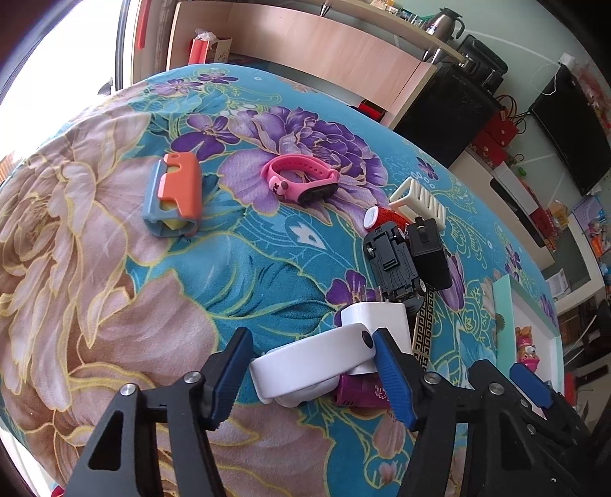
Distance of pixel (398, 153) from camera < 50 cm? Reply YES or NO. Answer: YES.
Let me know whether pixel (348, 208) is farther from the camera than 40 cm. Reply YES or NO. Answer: NO.
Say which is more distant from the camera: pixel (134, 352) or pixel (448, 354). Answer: Pixel (448, 354).
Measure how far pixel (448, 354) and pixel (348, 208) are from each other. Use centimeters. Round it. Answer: 16 cm.
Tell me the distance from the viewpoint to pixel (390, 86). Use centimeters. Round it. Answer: 95 cm.
